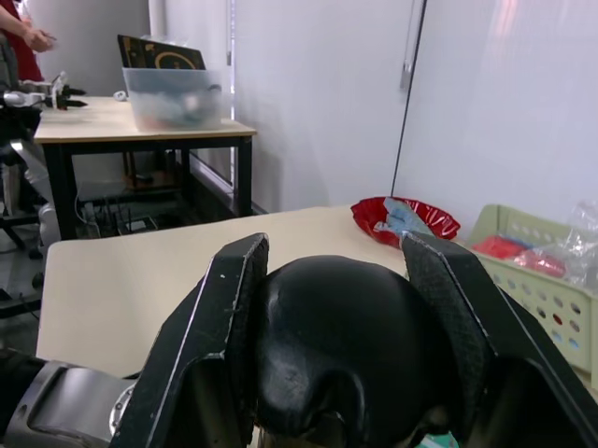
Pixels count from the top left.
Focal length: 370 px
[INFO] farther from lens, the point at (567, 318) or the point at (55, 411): The point at (567, 318)
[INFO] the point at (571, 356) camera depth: 17 inches
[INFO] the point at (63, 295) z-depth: 22 inches
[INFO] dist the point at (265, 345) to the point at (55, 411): 11 inches
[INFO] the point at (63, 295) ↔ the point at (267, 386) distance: 24 inches
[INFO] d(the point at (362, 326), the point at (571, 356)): 20 inches
